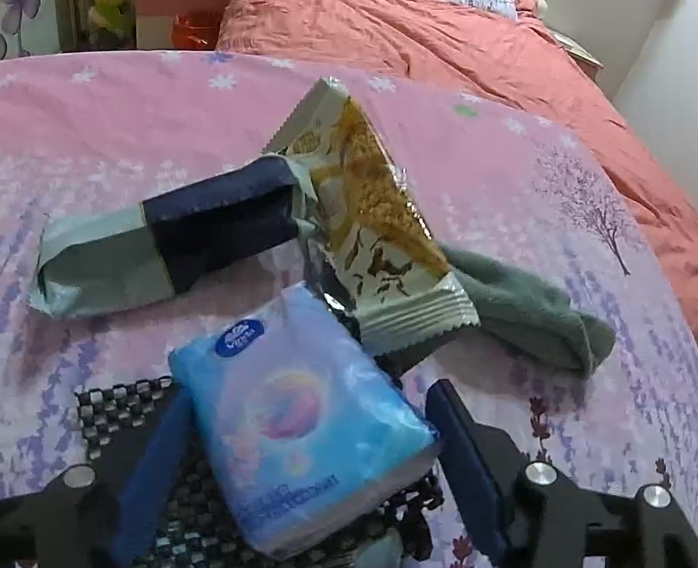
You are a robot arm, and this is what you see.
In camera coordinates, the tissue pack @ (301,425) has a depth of 10 centimeters.
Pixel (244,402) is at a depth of 10 centimeters.
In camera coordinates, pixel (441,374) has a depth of 18 centimeters.
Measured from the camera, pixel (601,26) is 202 centimeters away.
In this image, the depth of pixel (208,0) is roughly 143 centimeters.
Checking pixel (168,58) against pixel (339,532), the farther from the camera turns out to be pixel (168,58).
